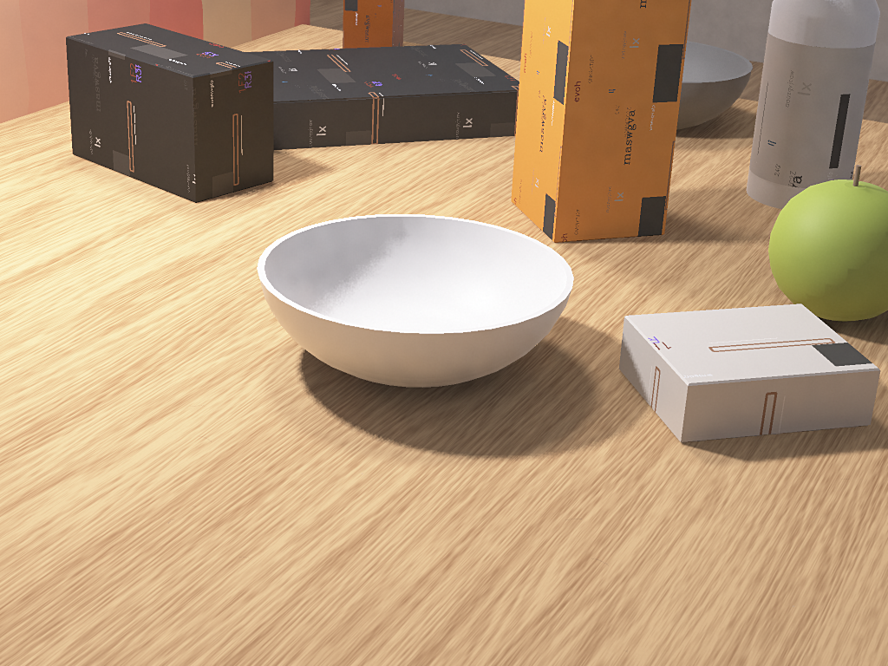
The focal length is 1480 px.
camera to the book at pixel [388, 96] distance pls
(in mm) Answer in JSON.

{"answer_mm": 957}

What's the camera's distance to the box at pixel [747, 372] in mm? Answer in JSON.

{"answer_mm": 611}

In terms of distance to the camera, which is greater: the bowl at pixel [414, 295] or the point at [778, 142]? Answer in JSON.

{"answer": "point at [778, 142]"}

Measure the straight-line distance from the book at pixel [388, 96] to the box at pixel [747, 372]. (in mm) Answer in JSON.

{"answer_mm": 417}

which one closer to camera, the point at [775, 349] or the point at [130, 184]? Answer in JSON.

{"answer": "point at [775, 349]"}

